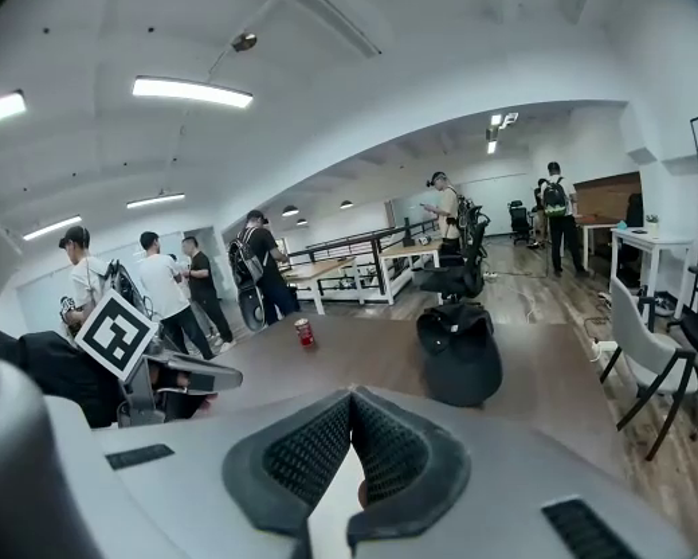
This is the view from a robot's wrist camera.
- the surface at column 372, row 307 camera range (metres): 2.89
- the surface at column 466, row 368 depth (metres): 0.37
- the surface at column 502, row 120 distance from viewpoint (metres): 2.76
